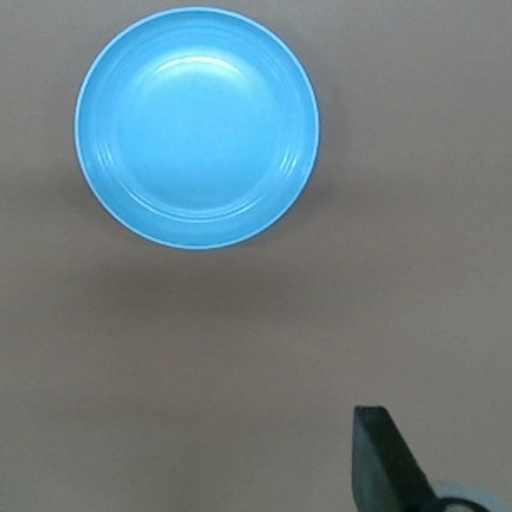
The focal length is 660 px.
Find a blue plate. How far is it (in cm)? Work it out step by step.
Position in the image: (197, 128)
Opposite edges: (74, 128), (319, 128)
Apparent size = 319 - 74 = 245 px
Physical size ≈ 19.8 cm
Distance from the camera = focal length * physical size / apparent size = 660 * 19.8 / 245 = 53.3 cm
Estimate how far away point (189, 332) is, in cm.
58.6
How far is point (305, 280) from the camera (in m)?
0.58
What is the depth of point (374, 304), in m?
0.58
